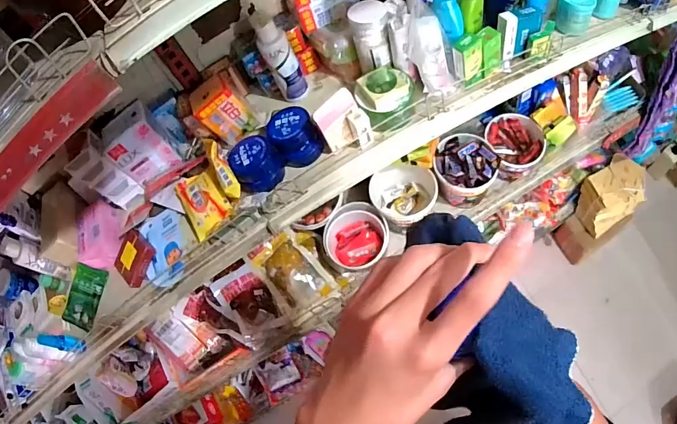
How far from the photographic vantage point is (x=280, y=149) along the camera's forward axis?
63.1 centimetres

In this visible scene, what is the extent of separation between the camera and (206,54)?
683mm

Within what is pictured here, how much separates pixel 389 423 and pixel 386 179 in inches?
30.71

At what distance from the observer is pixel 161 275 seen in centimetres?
63.7

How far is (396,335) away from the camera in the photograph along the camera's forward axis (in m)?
0.227

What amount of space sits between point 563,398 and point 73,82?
42.9 centimetres

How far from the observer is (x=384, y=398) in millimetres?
238

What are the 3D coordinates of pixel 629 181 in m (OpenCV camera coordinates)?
(1.009, -0.142, 1.208)

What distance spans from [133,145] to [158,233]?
15.5 cm

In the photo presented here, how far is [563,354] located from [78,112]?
0.419 meters

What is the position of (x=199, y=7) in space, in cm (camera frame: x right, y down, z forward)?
(-11.6, -16.8, 29.8)

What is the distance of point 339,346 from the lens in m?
0.265

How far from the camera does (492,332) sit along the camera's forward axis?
9.63 inches

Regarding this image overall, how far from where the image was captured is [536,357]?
0.238 meters

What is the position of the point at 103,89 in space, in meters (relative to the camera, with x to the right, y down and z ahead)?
(-0.192, -0.104, 0.290)

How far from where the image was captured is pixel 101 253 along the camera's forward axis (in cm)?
64.5
